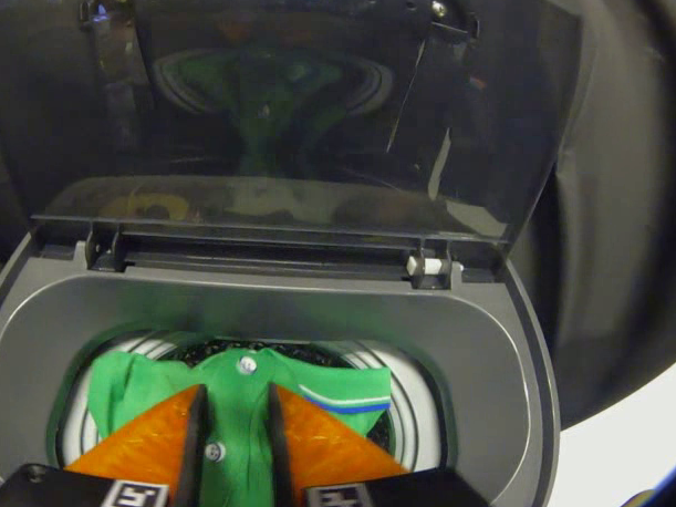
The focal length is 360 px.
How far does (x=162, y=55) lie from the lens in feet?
0.446

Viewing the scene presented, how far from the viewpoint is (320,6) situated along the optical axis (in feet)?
0.414

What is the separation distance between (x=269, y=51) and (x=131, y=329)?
0.223 metres

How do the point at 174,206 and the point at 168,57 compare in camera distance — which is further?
the point at 174,206

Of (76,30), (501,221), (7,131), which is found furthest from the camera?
(501,221)

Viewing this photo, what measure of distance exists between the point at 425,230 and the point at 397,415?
0.146 metres

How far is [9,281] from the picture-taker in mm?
169

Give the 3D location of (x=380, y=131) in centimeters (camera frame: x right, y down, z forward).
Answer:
(2.5, -7.4, 18.5)

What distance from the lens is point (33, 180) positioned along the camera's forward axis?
0.173 meters

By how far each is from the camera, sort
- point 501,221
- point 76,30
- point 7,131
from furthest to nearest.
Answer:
1. point 501,221
2. point 7,131
3. point 76,30

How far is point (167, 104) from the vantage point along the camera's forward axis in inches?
6.25

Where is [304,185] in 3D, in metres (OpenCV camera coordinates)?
(-0.018, -0.045, 0.208)

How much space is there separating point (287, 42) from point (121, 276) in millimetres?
176

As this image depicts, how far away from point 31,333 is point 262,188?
0.611 ft

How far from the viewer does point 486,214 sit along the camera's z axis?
9.12 inches

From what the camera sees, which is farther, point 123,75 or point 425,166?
point 425,166

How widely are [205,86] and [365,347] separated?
0.216 meters

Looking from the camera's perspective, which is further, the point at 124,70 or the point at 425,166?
the point at 425,166

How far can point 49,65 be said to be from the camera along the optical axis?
4.86 inches

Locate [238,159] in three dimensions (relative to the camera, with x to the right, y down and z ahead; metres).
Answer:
(-0.054, -0.061, 0.192)

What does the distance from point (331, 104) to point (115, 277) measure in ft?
0.550

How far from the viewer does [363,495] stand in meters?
0.070

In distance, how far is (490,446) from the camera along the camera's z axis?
0.609 feet
